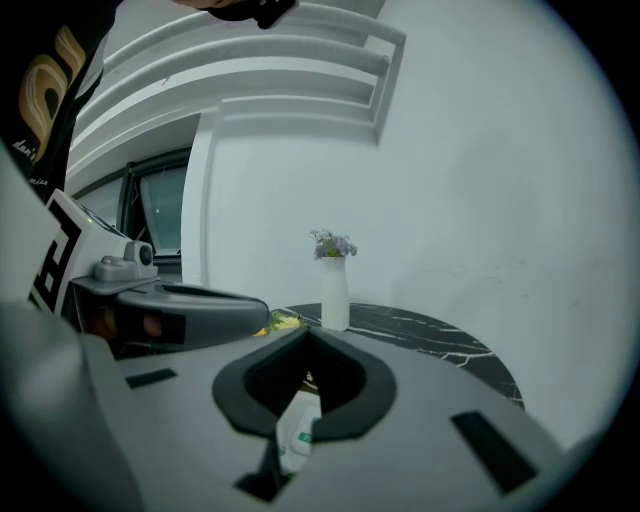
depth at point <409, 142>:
520 mm
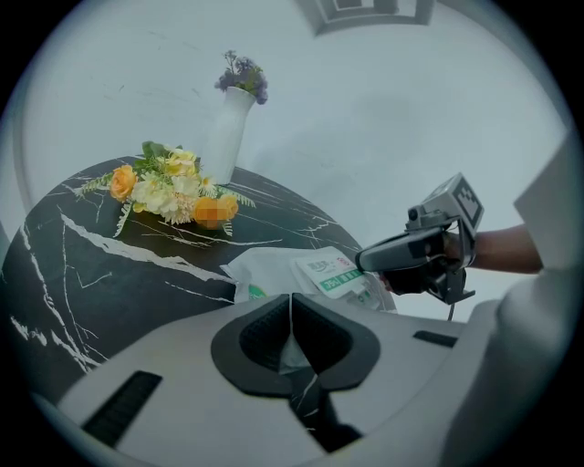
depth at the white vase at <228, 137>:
275 mm
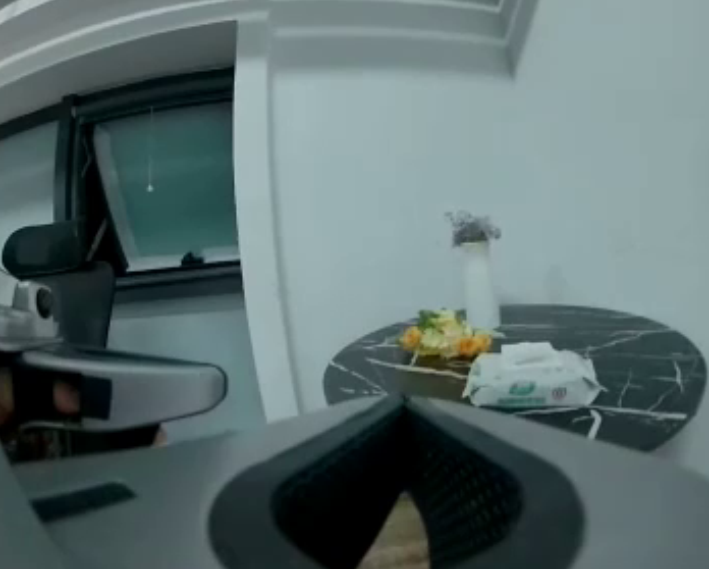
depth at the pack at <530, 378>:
384 mm
